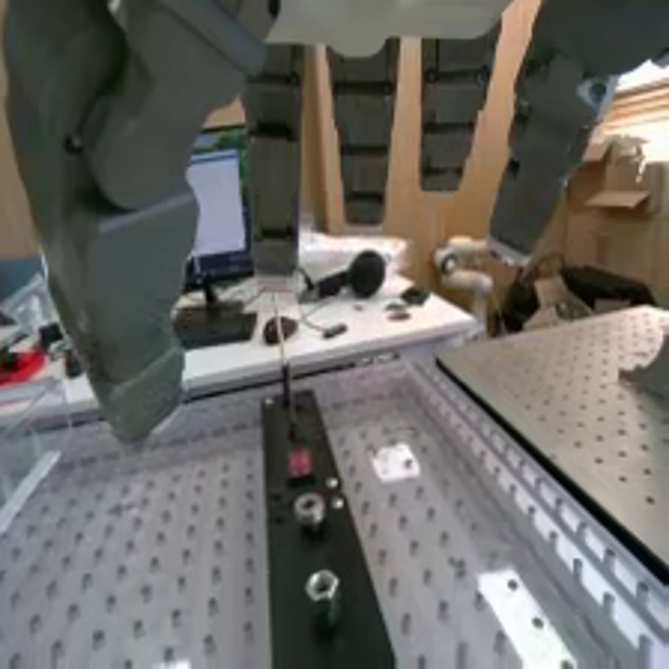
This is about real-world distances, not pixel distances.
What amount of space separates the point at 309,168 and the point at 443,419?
2583mm

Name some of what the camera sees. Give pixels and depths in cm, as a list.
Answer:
- black strip (285, 515): 34.0 cm

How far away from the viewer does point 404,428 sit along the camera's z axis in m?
0.450

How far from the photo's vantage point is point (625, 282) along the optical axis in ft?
8.177

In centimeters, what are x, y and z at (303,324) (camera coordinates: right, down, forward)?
(-9.2, -1.7, 105.5)

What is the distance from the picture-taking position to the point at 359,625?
250 mm

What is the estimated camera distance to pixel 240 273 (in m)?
1.168

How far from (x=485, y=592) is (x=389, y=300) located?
2.992 ft

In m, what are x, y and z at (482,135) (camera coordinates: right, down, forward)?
(1.013, -1.050, 2.877)

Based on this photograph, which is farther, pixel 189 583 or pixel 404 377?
pixel 404 377

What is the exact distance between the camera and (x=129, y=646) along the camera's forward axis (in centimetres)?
26.4

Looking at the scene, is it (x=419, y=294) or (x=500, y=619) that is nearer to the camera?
(x=500, y=619)

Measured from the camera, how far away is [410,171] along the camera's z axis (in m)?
2.783

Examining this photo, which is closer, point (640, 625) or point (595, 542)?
point (640, 625)

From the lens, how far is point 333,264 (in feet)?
4.209

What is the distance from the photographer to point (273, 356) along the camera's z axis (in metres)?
0.885

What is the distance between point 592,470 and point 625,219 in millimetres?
2882

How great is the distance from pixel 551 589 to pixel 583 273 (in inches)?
109.42
